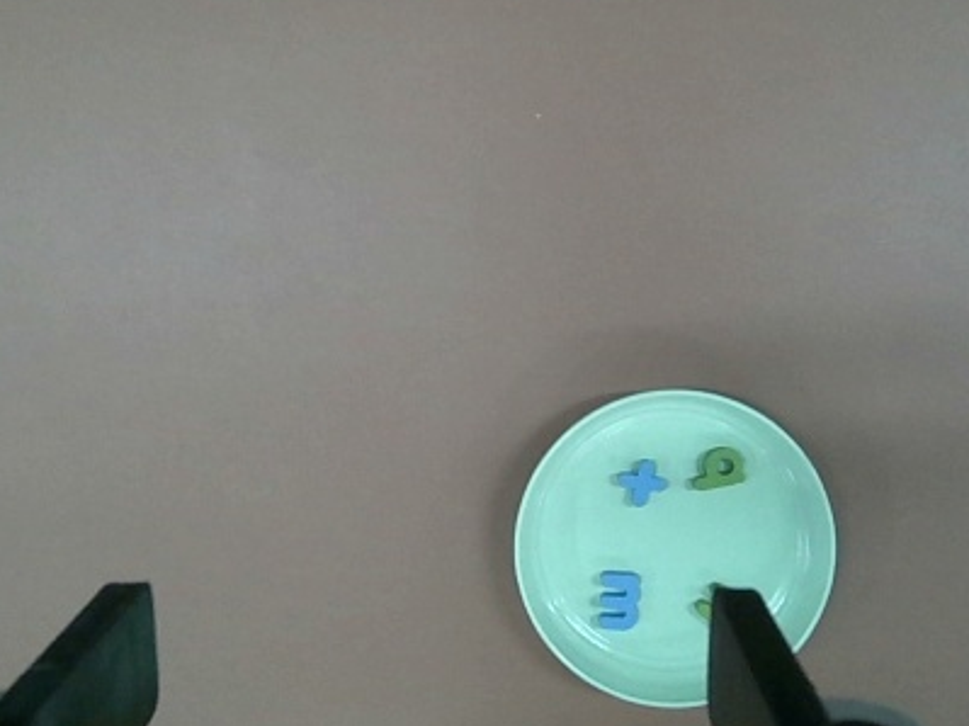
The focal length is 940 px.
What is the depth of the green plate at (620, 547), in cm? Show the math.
Real span ≈ 20.0 cm
Edges: (533, 623), (809, 464)
Span in pixels = √((809 − 533)² + (623 − 464)²) = 319 px
Distance = focal length × real span / span in pixels = 940 × 20.0 / 319 = 58.9 cm
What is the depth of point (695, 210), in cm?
61.6
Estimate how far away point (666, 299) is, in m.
0.61
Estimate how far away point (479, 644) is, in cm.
61.6
